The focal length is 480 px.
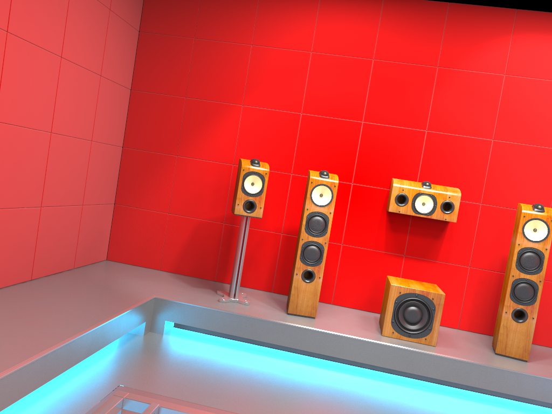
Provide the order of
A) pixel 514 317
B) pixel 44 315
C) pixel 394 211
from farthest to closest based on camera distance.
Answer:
pixel 394 211, pixel 514 317, pixel 44 315

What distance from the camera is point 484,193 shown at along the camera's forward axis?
3698 mm

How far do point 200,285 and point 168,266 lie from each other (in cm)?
44

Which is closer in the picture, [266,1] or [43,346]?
[43,346]

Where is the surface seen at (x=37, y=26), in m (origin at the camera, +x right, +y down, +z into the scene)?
(-1.43, -1.09, 2.88)

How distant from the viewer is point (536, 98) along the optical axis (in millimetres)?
3621

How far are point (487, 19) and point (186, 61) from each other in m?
2.41

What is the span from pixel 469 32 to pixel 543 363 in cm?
246

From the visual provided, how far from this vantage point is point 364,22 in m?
3.80

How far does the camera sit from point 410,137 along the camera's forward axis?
377 centimetres

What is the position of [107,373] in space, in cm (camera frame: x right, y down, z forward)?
(-91, 90, 258)

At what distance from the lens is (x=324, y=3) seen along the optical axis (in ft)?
12.6

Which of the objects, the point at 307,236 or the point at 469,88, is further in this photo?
the point at 469,88

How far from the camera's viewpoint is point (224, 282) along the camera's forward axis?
13.3 feet

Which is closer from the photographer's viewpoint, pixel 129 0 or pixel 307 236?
pixel 307 236

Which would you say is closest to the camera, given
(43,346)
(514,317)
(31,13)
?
(43,346)

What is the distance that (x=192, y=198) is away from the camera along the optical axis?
407 cm

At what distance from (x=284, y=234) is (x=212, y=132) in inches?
41.4

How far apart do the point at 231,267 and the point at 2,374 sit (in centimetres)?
227

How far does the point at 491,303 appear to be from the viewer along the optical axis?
3712mm

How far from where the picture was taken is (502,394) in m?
3.15

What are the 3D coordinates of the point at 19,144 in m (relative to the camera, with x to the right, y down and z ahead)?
(-1.55, -0.38, 2.89)

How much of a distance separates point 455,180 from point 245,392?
2.28 meters
